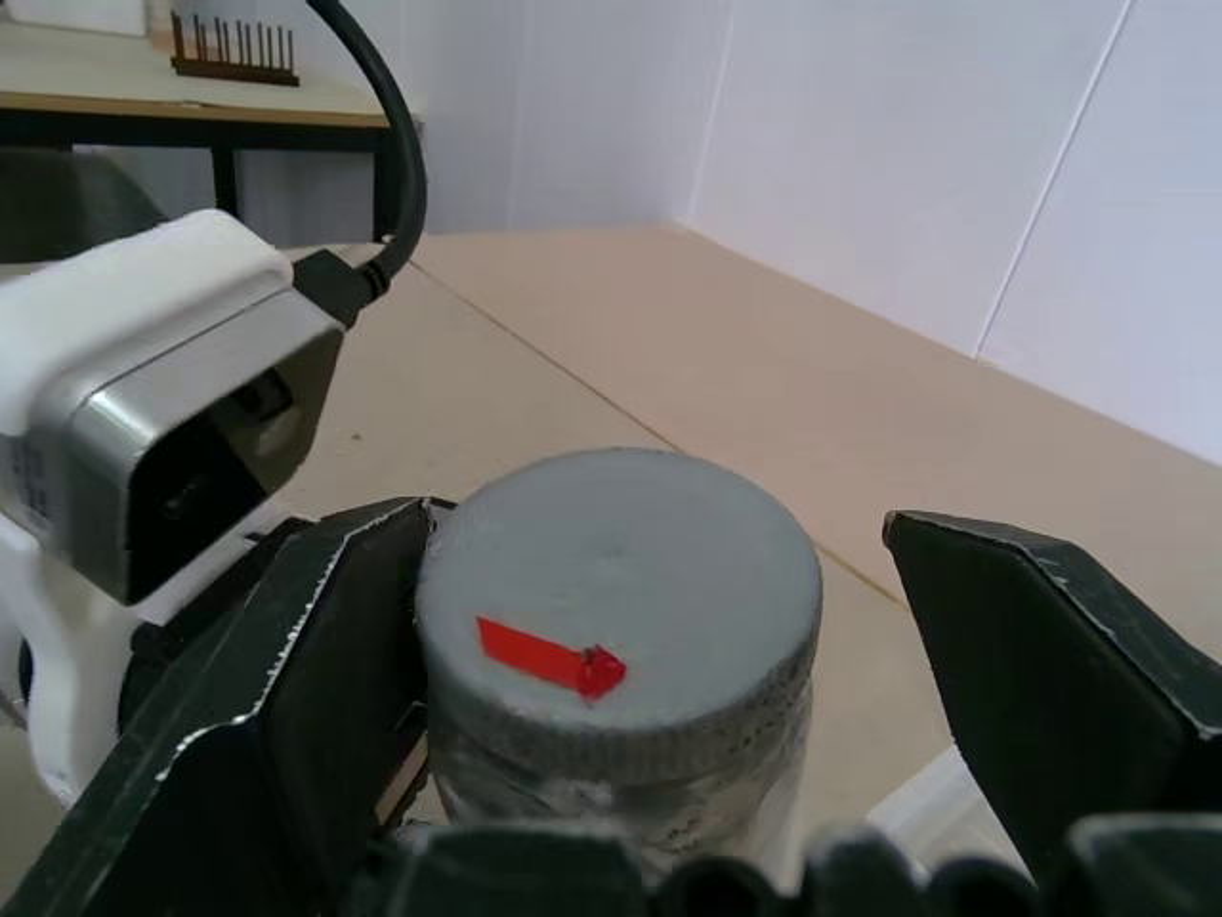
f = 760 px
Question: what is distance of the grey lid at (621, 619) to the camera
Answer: It's roughly 7.7 centimetres from the lens.

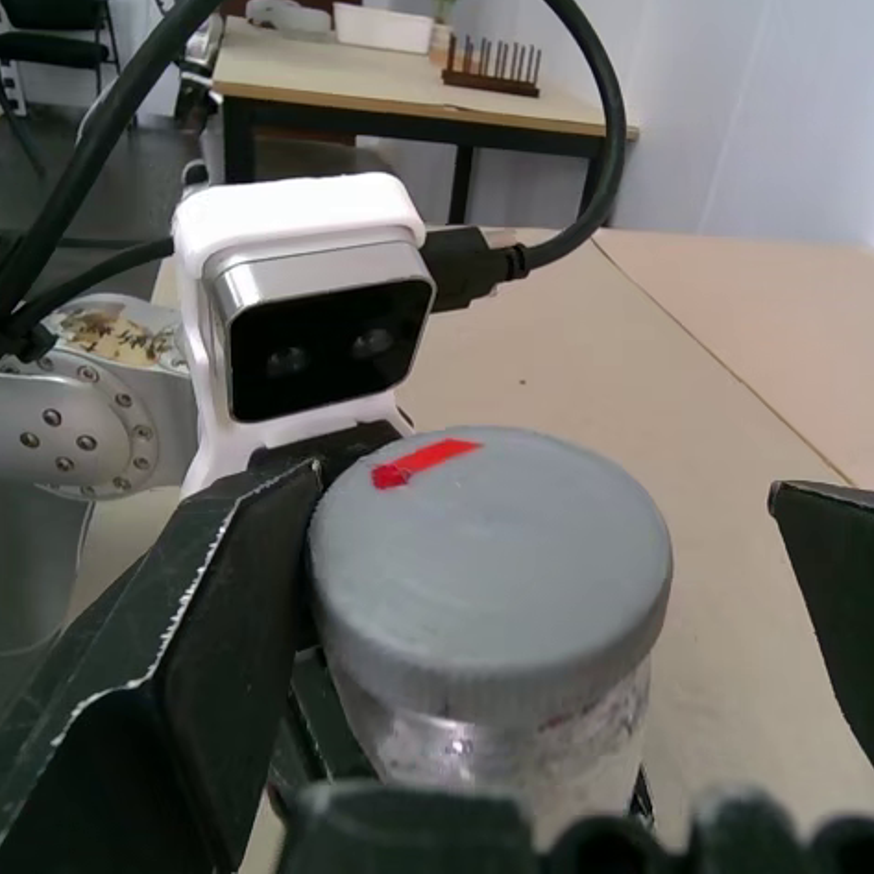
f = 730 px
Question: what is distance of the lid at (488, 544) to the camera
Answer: It's roughly 8.9 centimetres from the lens.

